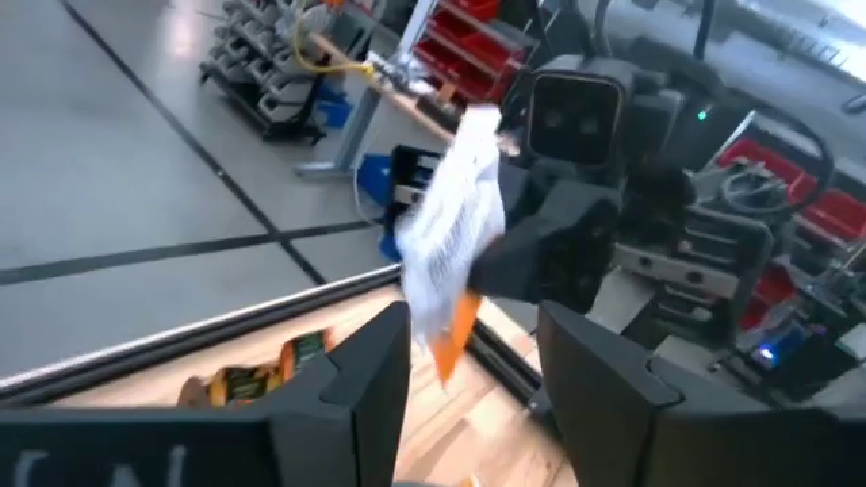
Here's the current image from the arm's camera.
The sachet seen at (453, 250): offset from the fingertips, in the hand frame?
5 millimeters left, 10 millimeters up, 25 millimeters forward
